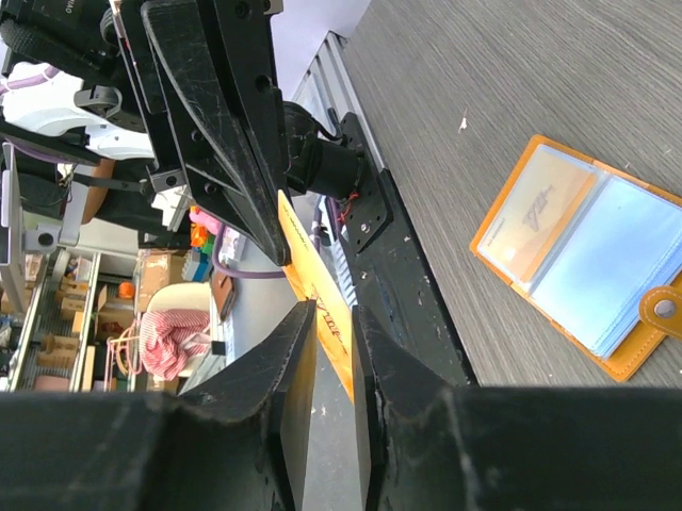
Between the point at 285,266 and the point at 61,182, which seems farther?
the point at 61,182

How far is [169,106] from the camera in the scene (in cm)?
21.9

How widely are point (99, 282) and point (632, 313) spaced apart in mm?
4443

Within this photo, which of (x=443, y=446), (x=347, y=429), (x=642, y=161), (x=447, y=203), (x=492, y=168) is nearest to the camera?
(x=443, y=446)

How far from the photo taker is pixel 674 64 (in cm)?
27.7

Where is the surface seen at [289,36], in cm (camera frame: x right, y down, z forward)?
(-8.3, -34.9, 73.4)

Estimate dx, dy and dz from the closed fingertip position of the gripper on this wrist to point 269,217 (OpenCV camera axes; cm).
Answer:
(-2.8, -3.4, 5.5)

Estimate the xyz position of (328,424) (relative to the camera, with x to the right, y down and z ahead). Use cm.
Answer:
(-1.4, 19.0, 51.6)

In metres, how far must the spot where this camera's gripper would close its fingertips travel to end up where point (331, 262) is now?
0.431

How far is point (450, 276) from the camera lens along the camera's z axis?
40.5 centimetres

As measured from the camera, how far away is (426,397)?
7.4cm

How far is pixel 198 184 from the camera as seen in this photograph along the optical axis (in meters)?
0.246

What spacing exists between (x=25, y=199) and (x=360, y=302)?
24.71 inches

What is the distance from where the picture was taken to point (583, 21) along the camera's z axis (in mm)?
338

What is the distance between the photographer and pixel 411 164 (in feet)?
1.586

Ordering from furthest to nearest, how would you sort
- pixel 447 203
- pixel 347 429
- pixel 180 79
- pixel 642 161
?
pixel 347 429 > pixel 447 203 > pixel 642 161 > pixel 180 79

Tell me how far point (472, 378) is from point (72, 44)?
1.155 ft

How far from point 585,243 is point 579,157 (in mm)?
66

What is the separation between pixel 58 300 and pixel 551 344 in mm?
4330

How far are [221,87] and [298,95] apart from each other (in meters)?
0.613

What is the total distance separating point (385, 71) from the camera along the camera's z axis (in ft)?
1.857

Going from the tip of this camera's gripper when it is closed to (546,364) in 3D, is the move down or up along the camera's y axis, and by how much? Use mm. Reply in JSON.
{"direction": "down", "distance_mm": 57}

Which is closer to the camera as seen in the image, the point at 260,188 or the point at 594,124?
the point at 260,188

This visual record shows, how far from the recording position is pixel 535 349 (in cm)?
31.9

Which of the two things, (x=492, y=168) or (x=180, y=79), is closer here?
(x=180, y=79)

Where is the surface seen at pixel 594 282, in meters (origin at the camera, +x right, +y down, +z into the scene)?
(0.155, 0.017, 0.282)

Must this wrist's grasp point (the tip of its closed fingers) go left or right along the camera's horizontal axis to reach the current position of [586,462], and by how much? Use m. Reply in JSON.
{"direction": "right", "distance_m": 0.020}
